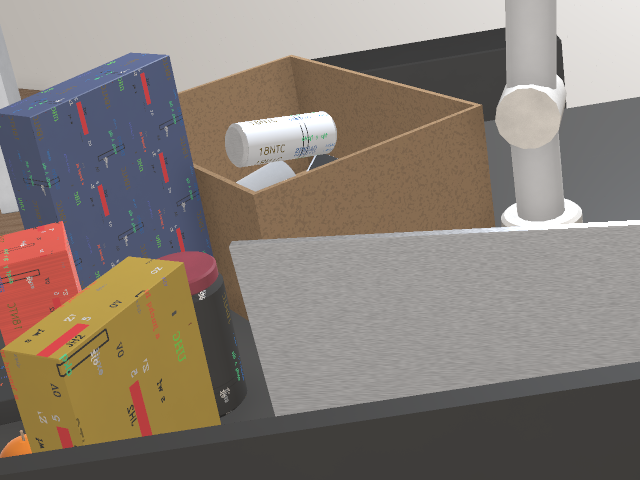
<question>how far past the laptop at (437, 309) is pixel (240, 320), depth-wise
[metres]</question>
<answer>Around 0.38 meters.</answer>
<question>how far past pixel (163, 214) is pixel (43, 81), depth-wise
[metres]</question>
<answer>Around 4.14 meters.</answer>
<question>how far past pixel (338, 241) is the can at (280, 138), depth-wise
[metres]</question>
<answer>Around 0.50 meters.</answer>
